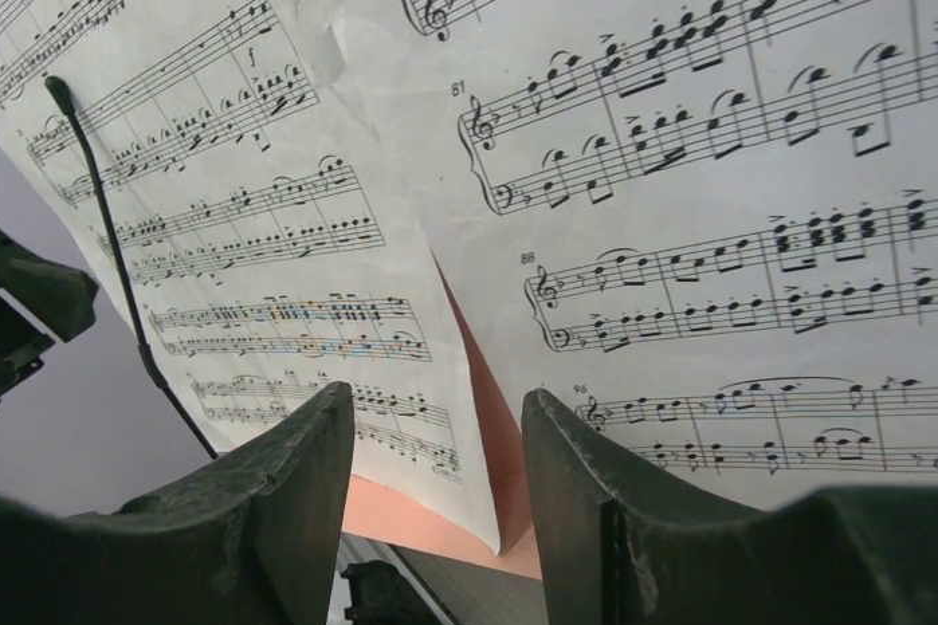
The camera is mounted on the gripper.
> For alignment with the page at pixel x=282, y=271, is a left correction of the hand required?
Yes
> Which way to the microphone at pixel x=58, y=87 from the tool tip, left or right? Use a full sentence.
For alignment with the microphone at pixel x=58, y=87, the direction of travel is left.
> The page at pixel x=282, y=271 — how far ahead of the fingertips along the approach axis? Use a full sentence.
Depth-wise, along the approach, the page at pixel x=282, y=271 lies in front of the fingers by 67 millimeters.
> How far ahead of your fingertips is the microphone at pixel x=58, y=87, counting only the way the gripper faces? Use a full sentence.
Projected onto the approach axis, the distance from the fingertips to the microphone at pixel x=58, y=87 comes to 117 millimeters.
